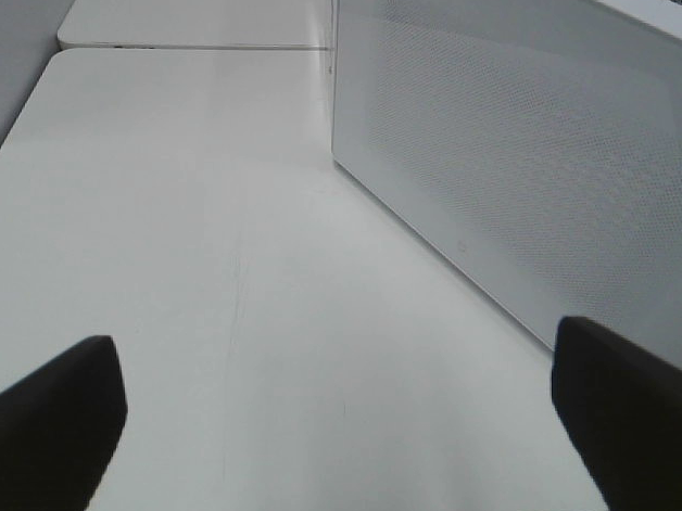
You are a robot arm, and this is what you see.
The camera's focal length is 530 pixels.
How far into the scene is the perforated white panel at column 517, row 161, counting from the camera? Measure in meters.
0.356 m.
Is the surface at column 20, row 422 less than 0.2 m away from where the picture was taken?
Yes.
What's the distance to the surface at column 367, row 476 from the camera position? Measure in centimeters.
35.9 cm.
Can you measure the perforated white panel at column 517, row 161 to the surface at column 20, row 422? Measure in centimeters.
33.0 cm.
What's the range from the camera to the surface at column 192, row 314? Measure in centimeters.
43.5 cm.
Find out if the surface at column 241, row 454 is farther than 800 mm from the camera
No.
